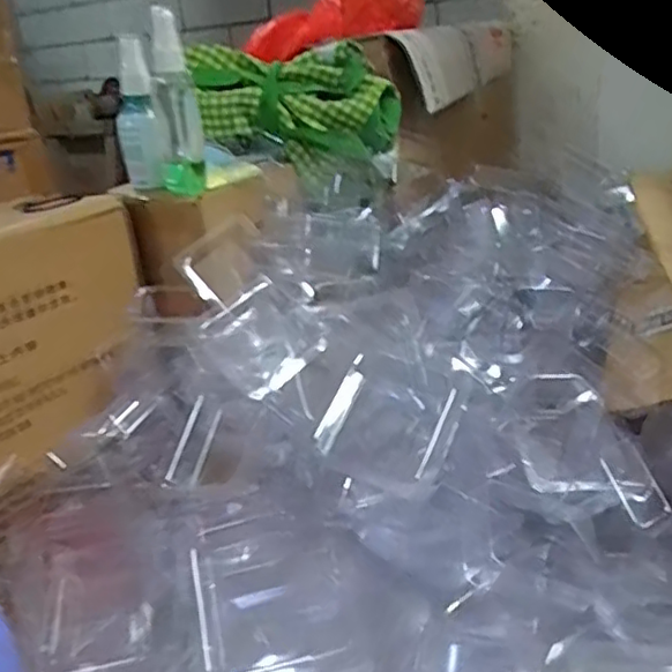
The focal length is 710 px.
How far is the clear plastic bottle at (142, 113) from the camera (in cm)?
58.2
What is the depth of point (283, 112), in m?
0.620
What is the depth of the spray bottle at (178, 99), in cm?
56.5
